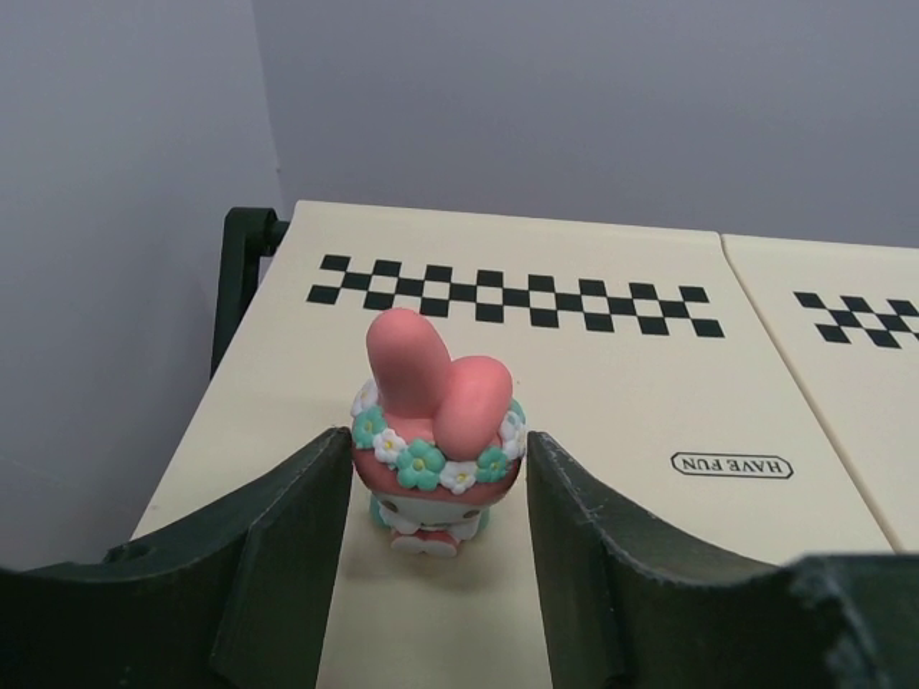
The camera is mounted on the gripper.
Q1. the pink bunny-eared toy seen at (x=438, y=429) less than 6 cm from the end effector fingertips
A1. Yes

